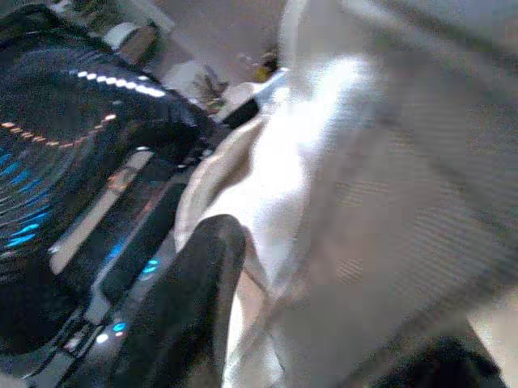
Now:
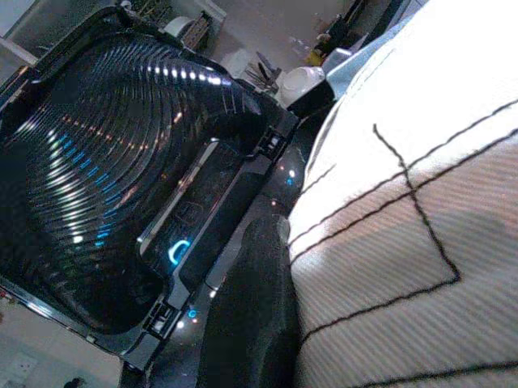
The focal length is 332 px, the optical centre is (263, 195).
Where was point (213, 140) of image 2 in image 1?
[141, 148]
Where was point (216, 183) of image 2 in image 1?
[145, 192]
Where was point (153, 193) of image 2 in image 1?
[73, 201]
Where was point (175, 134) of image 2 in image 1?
[100, 139]
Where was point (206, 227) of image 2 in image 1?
[130, 236]
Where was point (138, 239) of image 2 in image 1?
[50, 250]
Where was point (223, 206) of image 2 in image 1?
[149, 215]
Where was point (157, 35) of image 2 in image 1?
[87, 39]
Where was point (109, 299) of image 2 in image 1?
[14, 316]
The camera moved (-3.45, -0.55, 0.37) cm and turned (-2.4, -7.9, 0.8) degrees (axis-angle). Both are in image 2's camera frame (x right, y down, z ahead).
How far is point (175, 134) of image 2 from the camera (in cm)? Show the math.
In image 1: (100, 139)
Lens distortion: small
Corrected for the turn = (100, 139) rotated by (2.4, 7.9, -0.8) degrees = (152, 130)
Shift in x = 152 - 175 = -23 px
Pixels from centre = 152 - 263 = -111 px
Depth = (focal length * move right - pixels from centre * move ahead) / shift = (332 * (-3.45) - (-111) * 0.37) / (-23) = (-1145.4 - (-41.07)) / (-23) = -1104.33 / (-23) = 48.0 cm
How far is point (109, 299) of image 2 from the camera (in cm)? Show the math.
In image 1: (14, 316)
Lens distortion: small
Corrected for the turn = (14, 316) rotated by (2.4, 7.9, -0.8) degrees = (83, 294)
Shift in x = 83 - 109 = -26 px
Pixels from centre = 83 - 263 = -180 px
Depth = (focal length * move right - pixels from centre * move ahead) / shift = (332 * (-3.45) - (-180) * 0.37) / (-26) = (-1145.4 - (-66.6)) / (-26) = -1078.8 / (-26) = 41.5 cm
